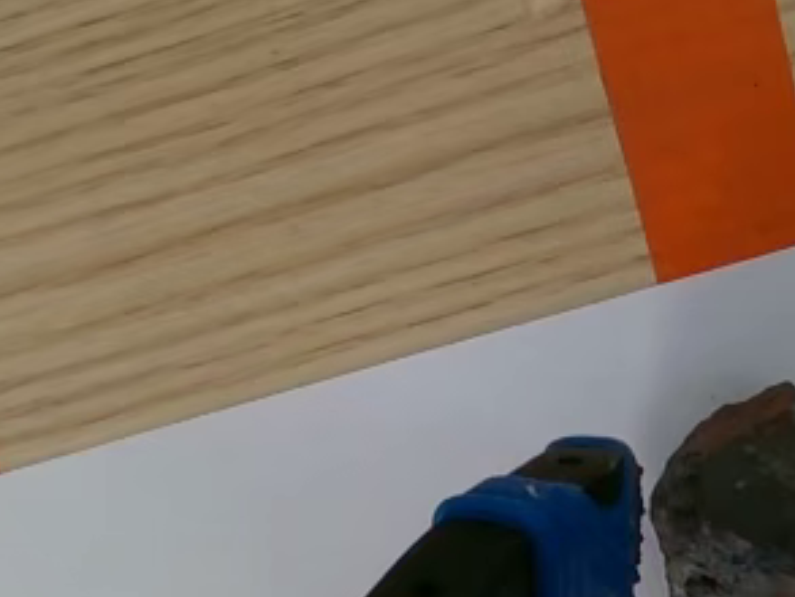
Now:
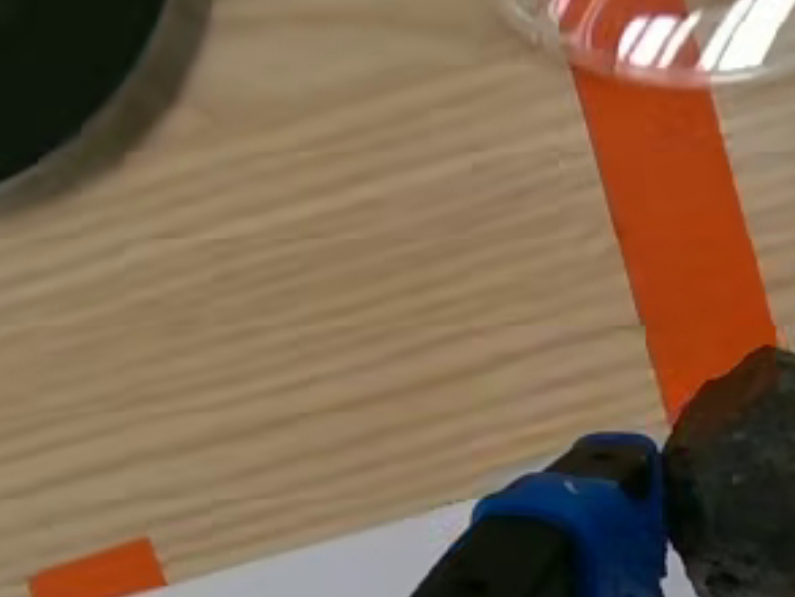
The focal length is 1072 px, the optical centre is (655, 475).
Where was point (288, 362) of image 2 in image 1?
[119, 172]
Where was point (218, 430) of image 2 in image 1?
[35, 268]
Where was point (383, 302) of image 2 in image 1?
[243, 83]
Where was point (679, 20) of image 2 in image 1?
out of view
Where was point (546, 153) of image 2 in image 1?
out of view
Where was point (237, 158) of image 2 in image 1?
out of view
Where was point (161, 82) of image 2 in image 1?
out of view
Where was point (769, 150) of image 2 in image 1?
out of view
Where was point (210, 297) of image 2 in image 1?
out of view
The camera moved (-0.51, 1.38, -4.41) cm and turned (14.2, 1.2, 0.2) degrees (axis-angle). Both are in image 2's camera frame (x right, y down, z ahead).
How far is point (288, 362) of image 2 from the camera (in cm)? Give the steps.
Same point in image 1: (119, 172)
Lens distortion: small
With the camera's turn undone = (119, 172) rotated by (-14.2, -1.2, -0.2) degrees = (111, 446)
Parallax in x = 111 - 288 = -177 px
Pixels from centre = 111 - 655 = -544 px
Depth = (focal length * move right - pixels from centre * move ahead) / parallax = (1072 * (-0.51) - (-544) * (-4.41)) / (-177) = (-546.72 - 2399.04) / (-177) = -2945.76 / (-177) = 16.6 cm
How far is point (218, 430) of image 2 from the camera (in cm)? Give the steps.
Same point in image 1: (35, 268)
Lens distortion: too large to triangulate
Depth by eye ~ 16.4 cm
